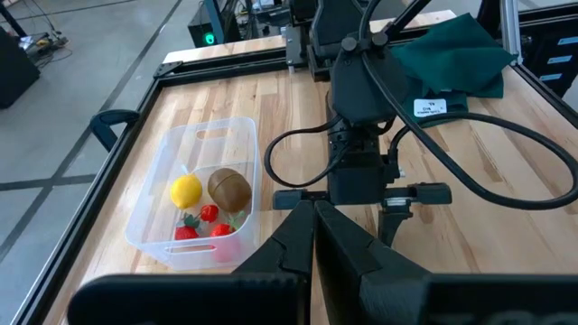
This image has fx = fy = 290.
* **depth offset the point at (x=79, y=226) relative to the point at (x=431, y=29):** -0.12 m.
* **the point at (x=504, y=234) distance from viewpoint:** 0.34 m.
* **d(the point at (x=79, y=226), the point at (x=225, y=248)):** 0.25 m.
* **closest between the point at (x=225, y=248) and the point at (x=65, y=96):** The point at (x=225, y=248).
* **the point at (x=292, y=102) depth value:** 0.58 m.
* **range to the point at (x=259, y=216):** 0.41 m.
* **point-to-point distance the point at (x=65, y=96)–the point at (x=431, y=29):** 3.17 m.
